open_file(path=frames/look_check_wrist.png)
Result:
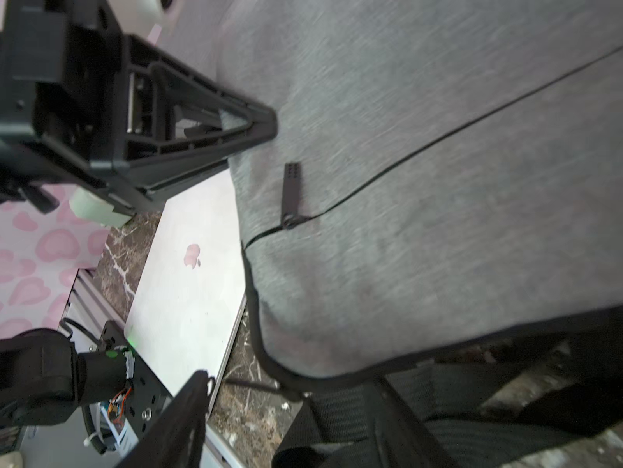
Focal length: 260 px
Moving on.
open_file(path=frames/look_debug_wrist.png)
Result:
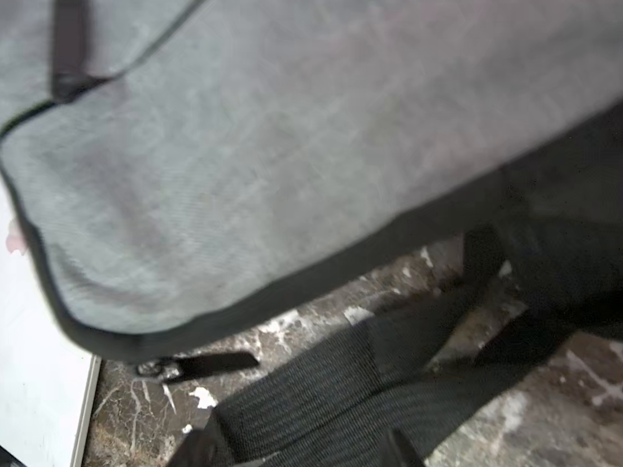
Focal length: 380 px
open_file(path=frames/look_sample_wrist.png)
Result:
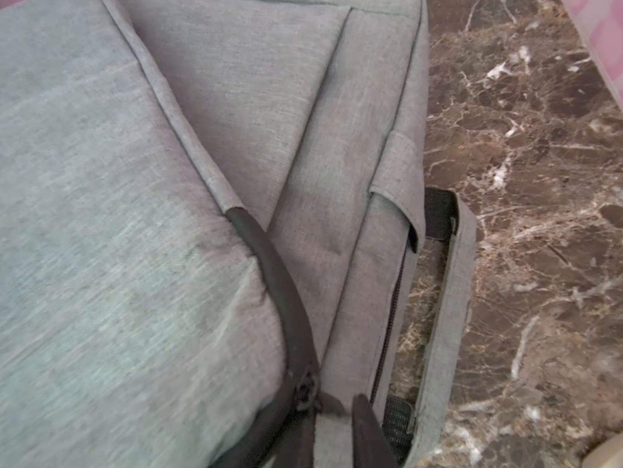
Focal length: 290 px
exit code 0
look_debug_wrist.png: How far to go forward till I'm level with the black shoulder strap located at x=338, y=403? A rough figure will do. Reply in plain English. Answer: About 7 cm along the axis.
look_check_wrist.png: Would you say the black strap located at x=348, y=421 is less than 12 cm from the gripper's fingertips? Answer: No.
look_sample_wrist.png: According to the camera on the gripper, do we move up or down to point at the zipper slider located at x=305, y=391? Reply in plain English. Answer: Move the hand up.
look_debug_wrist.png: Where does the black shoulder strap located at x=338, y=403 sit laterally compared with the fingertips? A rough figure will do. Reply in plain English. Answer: Just about 2 cm right.
